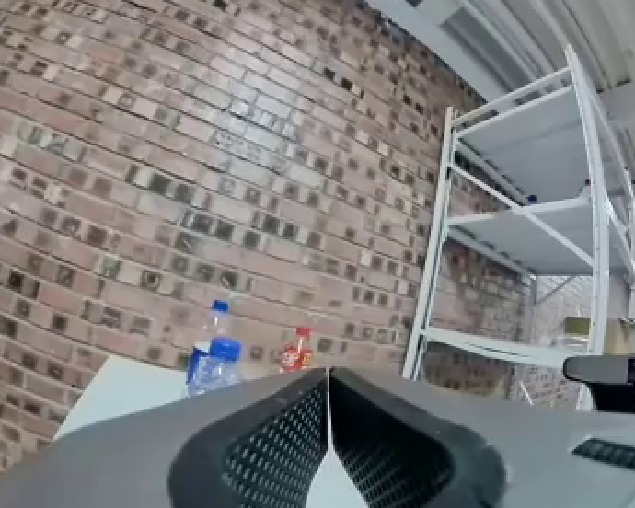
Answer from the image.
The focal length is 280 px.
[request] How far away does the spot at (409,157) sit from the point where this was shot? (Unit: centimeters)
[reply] Looks like 105.1 cm.
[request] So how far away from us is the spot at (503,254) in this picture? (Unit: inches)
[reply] Depth: 48.9 in.
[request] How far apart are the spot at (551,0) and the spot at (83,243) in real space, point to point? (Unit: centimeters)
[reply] Just about 255.6 cm.
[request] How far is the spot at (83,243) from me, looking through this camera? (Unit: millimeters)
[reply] Roughly 596 mm.
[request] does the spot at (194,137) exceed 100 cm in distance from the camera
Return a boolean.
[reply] false
